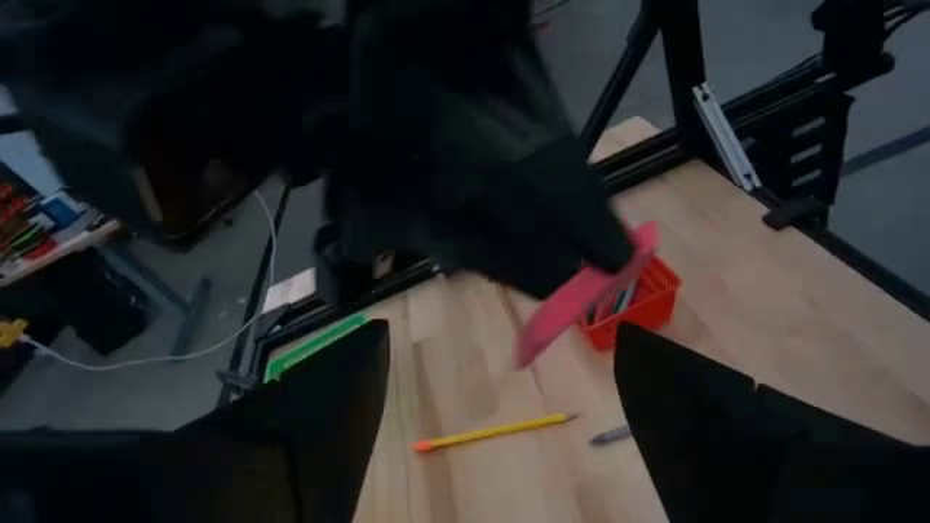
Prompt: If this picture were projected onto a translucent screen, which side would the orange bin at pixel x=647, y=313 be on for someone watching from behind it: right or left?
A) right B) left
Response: B

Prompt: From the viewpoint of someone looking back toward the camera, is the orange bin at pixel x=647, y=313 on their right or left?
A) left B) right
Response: A

